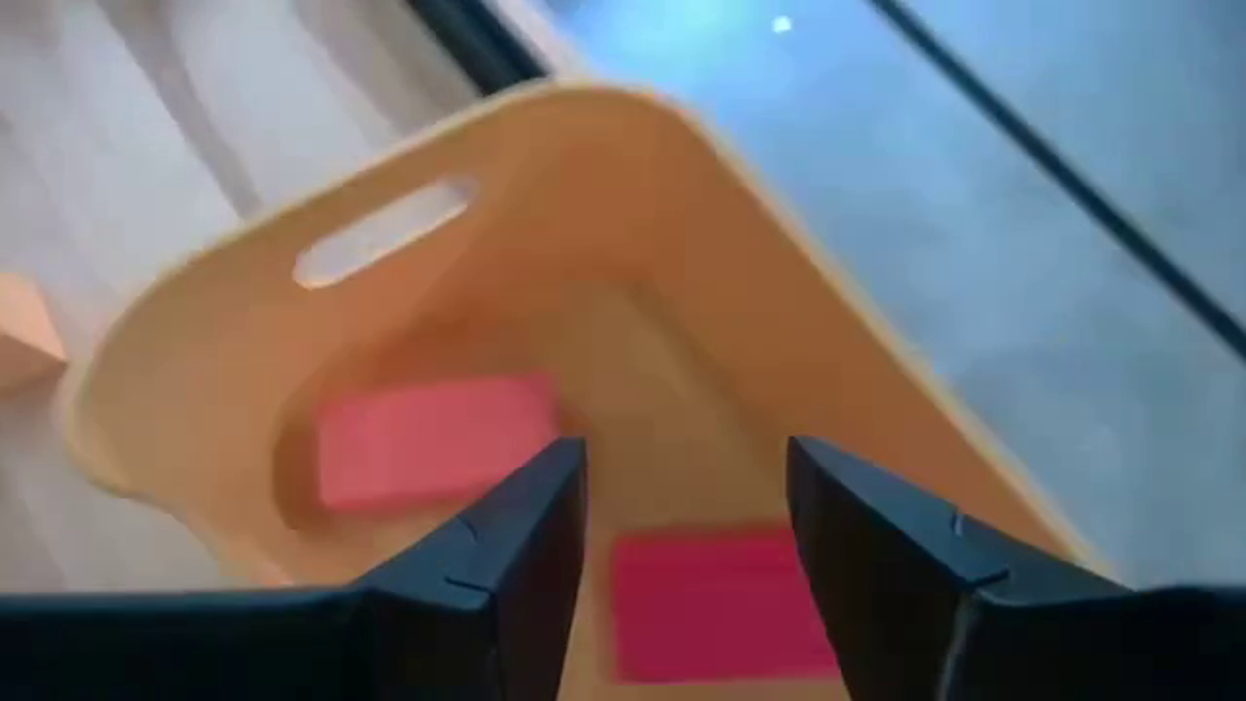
The distance between the camera and the red block seen at (425, 441) comes out to 159 mm.
Measured along its longest side, the red block seen at (425, 441) is about 57 mm.
Measured across, the red block seen at (425, 441) comes to 29 mm.
